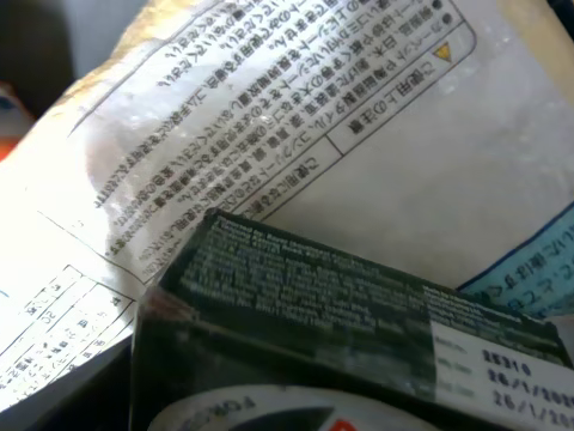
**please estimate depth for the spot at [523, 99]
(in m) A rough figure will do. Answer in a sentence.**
In this image, the depth of the spot at [523, 99] is roughly 0.06 m.

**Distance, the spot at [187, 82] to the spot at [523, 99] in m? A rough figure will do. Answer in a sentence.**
Taking depth into account, the spot at [187, 82] and the spot at [523, 99] are 0.06 m apart.

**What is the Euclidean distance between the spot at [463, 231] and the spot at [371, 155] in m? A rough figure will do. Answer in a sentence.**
Going straight from the spot at [463, 231] to the spot at [371, 155] covers 0.02 m.

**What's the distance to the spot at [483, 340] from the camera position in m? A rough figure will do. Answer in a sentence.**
The distance between the lens and the spot at [483, 340] is 0.06 m.

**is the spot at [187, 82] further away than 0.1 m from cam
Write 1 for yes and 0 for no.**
0

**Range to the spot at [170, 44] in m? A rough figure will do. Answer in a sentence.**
The spot at [170, 44] appears at a camera distance of 0.07 m.

